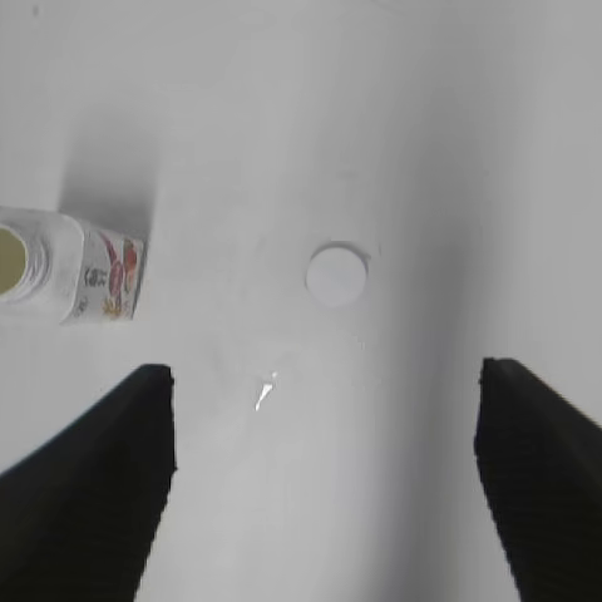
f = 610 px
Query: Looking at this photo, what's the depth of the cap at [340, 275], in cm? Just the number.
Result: 39.9
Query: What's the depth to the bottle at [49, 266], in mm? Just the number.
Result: 297
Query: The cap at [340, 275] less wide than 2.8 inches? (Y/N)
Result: Y
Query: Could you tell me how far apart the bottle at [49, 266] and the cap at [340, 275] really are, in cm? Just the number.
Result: 17.4
